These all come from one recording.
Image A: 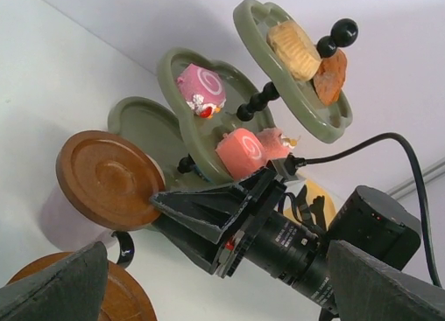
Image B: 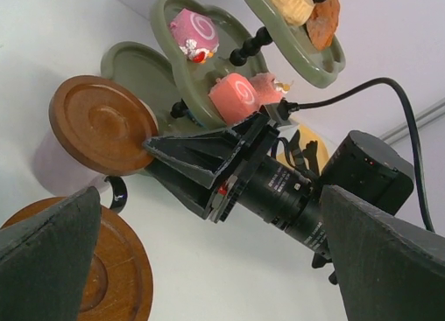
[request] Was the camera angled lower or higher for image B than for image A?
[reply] lower
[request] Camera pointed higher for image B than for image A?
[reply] no
